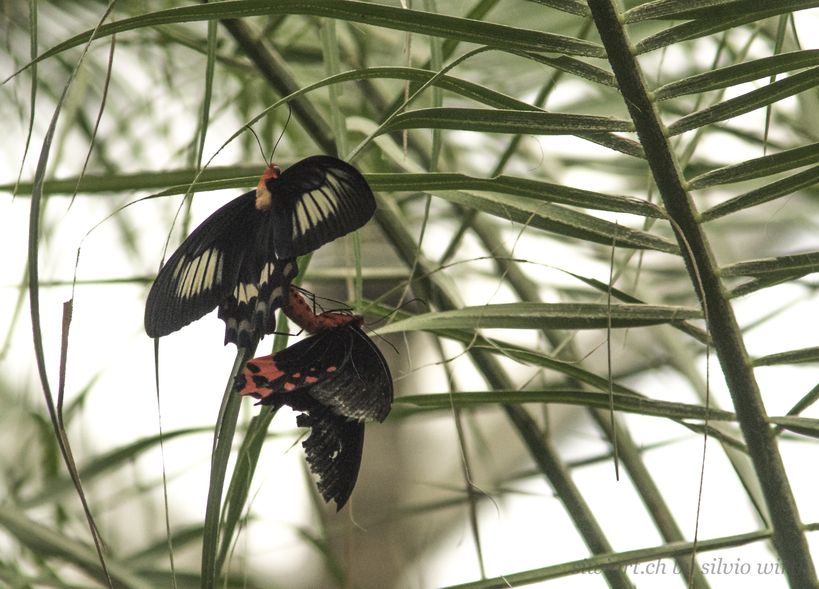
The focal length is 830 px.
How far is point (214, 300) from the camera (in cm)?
28.8
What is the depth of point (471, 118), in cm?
31.4
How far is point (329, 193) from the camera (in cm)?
27.1
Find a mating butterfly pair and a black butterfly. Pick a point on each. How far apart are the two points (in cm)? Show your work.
Mating butterfly pair: pixel (260, 286), depth ~ 27.3 cm
Black butterfly: pixel (258, 249), depth ~ 28.5 cm
Offset across the image ~ 1.3 cm
Depth offset = 28.5 - 27.3 = 1.2 cm
Total distance = sqrt(offset across the image**2 + depth offset**2) = sqrt(1.3**2 + 1.2**2) = 1.8 cm
